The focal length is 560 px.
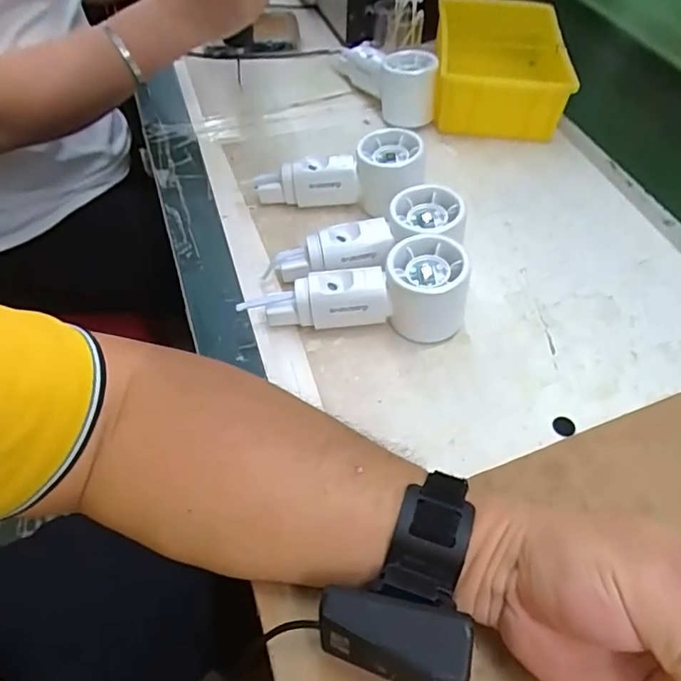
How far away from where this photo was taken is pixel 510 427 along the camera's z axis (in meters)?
0.367

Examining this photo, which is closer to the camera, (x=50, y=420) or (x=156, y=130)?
(x=50, y=420)

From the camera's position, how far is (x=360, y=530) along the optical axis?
26.3cm

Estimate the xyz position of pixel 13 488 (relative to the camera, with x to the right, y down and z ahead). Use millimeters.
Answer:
(-147, 67, 253)

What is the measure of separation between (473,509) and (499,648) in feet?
0.256

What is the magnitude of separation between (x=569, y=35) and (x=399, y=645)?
1.893 metres

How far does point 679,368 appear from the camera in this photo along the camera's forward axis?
1.317ft

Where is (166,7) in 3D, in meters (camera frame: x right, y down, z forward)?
(-0.172, -0.331, 0.564)

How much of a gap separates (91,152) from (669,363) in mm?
667

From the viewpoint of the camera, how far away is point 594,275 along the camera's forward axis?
46.7 centimetres

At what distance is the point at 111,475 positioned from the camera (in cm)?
27.3

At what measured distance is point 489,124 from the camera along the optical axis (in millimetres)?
583

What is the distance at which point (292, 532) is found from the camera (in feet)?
0.874

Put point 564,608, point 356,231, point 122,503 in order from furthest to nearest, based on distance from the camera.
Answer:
point 356,231 → point 122,503 → point 564,608

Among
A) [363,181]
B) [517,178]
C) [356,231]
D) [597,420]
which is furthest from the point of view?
[517,178]

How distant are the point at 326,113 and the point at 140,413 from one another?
465mm

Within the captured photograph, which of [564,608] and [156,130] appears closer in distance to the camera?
[564,608]

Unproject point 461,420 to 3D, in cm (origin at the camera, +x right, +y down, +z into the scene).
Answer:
(8.2, 5.4, 37.3)

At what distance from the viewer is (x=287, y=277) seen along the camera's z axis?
44.4cm

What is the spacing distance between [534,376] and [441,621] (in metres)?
0.207

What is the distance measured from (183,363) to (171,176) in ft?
0.972

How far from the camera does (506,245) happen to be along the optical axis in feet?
1.576

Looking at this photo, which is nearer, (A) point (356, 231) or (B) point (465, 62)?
(A) point (356, 231)
